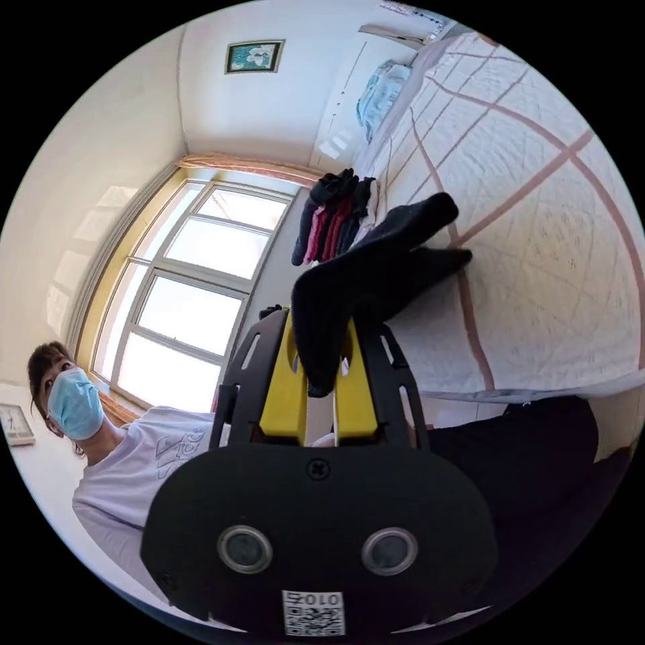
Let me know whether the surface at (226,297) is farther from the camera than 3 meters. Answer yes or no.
no
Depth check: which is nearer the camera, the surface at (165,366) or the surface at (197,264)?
surface at (165,366)
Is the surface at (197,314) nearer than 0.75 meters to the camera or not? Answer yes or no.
no
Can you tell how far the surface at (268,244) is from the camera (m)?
1.84
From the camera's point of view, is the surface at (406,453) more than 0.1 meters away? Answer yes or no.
no
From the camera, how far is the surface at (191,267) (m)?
1.69
